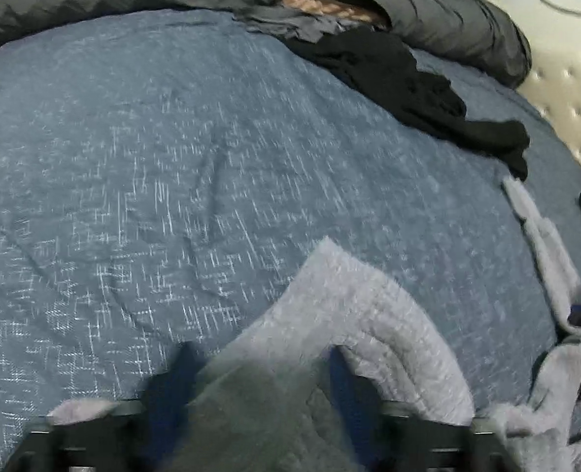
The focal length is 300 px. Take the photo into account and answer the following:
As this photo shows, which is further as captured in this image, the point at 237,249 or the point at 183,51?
the point at 183,51

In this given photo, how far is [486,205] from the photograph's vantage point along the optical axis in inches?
13.07

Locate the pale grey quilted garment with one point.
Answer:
(357, 306)

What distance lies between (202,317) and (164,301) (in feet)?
0.082

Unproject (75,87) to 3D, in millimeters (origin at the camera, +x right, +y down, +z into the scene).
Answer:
(-257, -195, 273)

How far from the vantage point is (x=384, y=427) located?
0.071 m

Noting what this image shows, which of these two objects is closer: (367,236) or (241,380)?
(241,380)

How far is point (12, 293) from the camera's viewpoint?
0.133m

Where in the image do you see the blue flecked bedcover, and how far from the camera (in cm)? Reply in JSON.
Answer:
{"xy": [62, 178], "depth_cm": 19.5}

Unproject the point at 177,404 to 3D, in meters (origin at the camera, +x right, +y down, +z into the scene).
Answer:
(-0.034, 0.051, 0.078)

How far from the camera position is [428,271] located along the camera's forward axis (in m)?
0.236

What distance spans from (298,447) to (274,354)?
0.052 metres

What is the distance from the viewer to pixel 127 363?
138 millimetres

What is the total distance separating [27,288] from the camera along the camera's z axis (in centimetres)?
13.9

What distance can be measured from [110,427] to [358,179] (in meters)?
0.268

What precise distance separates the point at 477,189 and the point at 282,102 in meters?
0.272

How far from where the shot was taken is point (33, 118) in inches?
9.09

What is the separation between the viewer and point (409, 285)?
22.2cm

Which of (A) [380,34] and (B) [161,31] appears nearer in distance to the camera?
(B) [161,31]
